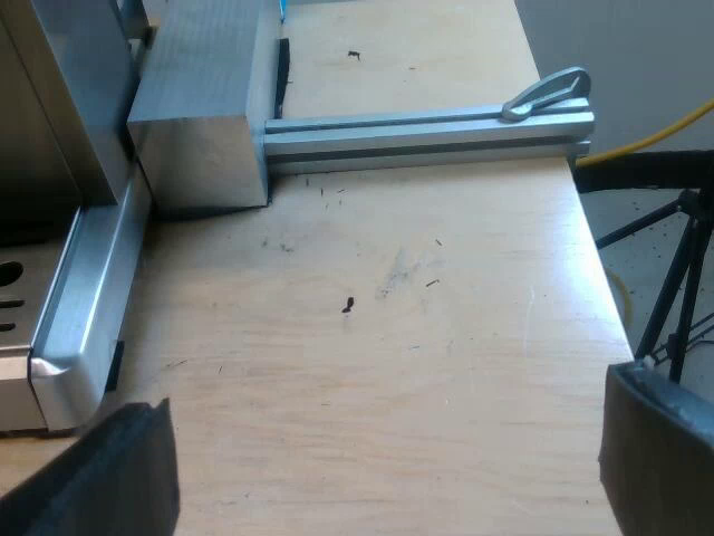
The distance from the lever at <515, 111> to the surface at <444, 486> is 0.277 m.
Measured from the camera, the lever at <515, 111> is 0.491 m away.
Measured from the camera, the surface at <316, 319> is 0.423 m away.
